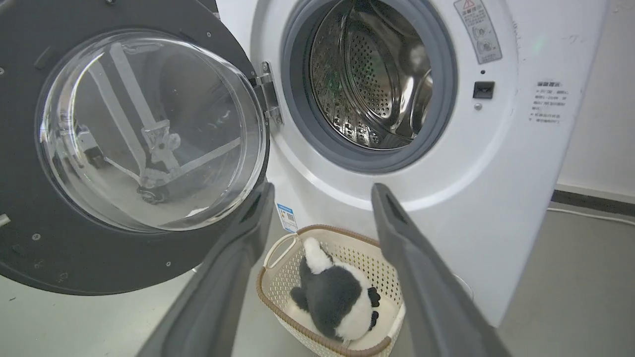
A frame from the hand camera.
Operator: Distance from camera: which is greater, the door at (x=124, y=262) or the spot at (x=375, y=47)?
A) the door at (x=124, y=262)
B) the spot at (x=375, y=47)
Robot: B
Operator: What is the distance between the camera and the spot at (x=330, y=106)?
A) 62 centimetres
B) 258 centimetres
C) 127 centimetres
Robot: A
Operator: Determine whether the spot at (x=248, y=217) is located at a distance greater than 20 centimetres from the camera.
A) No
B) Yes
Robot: A
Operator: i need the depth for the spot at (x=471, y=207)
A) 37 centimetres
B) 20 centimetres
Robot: A
